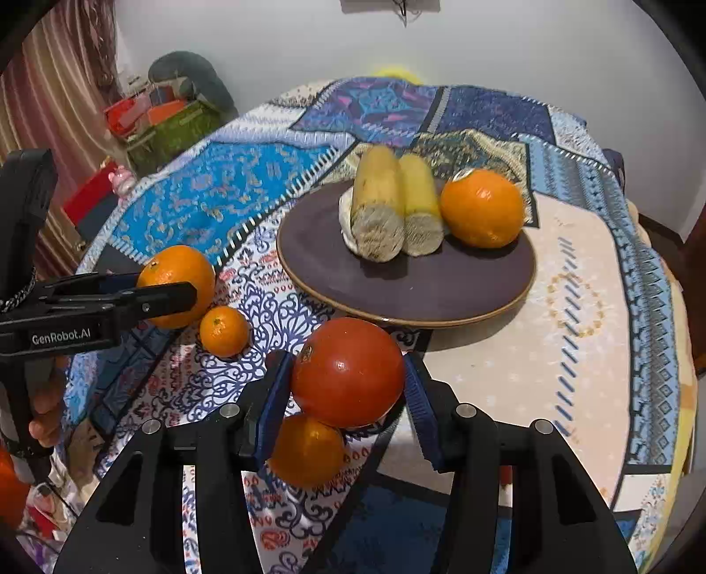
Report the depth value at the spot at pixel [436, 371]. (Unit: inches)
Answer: 5.5 in
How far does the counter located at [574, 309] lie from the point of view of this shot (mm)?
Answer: 143 mm
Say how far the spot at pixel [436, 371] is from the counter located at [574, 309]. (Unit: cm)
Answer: 11.8 cm
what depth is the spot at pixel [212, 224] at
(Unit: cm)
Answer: 25.8 cm
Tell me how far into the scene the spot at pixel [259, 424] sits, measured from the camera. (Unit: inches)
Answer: 2.8 in
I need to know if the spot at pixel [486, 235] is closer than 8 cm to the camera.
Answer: nope
